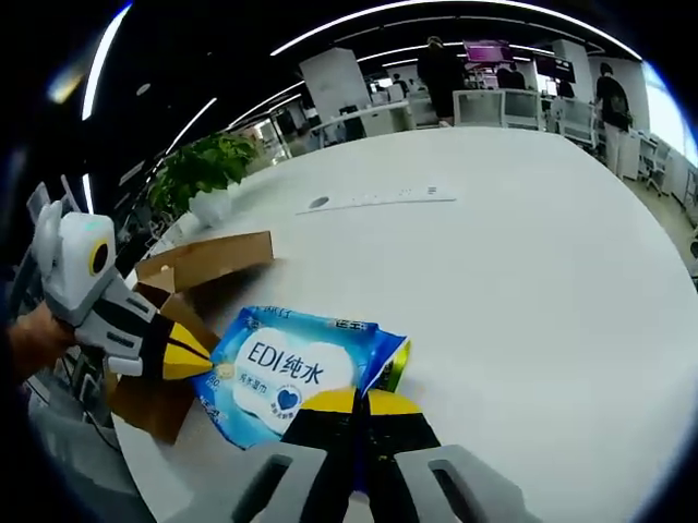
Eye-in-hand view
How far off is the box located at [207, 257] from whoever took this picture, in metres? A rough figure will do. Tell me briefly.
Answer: Looking through the camera, the box located at [207, 257] is about 0.21 metres away.
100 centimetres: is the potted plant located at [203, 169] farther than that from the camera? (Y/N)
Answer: N.
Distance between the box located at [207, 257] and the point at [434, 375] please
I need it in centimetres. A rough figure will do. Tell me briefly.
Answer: Going straight from the box located at [207, 257] to the point at [434, 375] covers 24 centimetres.
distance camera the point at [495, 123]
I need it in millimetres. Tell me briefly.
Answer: The z-distance from the camera to the point at [495, 123] is 1304 millimetres.
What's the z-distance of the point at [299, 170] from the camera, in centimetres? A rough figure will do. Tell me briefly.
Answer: From the viewpoint of this photo, the point at [299, 170] is 72 centimetres away.
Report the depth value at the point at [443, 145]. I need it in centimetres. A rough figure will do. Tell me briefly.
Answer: The point at [443, 145] has a depth from the camera of 51 centimetres.
